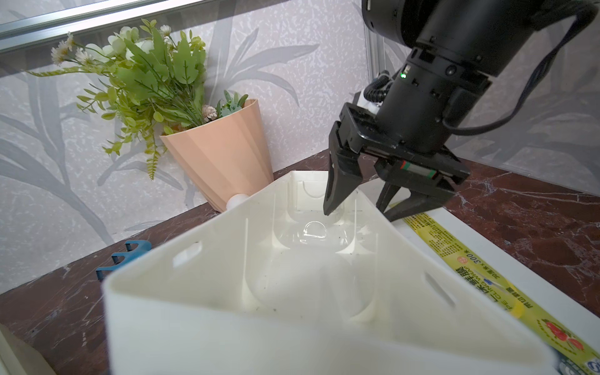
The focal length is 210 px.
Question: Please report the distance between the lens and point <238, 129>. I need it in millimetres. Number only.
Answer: 375

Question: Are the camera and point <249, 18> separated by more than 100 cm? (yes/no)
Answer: No.

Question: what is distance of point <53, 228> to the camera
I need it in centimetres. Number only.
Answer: 48.2

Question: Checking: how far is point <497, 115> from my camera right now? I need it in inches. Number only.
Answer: 15.4

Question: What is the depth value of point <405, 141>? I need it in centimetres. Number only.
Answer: 15.7

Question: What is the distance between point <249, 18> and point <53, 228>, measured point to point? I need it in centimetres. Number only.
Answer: 63.6

